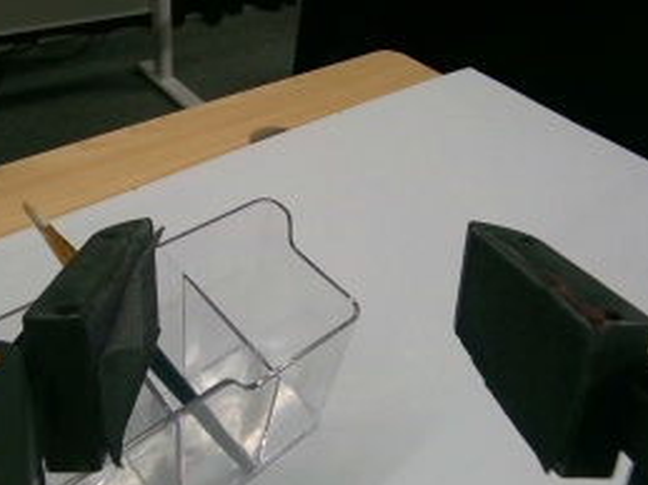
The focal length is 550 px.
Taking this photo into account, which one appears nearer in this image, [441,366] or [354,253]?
[441,366]

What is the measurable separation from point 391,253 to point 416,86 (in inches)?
9.70

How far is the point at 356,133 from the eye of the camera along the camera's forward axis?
47.0 cm

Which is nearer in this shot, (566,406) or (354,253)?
(566,406)

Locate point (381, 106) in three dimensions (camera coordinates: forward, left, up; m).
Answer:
(0.512, -0.052, 0.127)

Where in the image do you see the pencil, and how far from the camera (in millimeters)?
(48,233), 160 millimeters

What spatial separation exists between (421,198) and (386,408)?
0.18 m

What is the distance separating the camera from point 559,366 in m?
0.08

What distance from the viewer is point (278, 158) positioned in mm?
426

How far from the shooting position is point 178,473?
0.18 m

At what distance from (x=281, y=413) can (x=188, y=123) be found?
0.33m

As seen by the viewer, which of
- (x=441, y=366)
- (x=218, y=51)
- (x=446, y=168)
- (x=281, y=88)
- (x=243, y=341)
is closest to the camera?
(x=243, y=341)

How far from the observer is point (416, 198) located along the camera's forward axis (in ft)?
1.37

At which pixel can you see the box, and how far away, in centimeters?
[263, 311], 25.4 centimeters

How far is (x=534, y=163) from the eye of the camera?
18.81 inches

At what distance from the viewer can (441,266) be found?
1.207 ft

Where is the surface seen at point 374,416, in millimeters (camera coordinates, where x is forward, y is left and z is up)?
(277, -24, -87)

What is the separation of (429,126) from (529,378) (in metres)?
0.43

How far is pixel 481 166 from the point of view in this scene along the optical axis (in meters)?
0.46
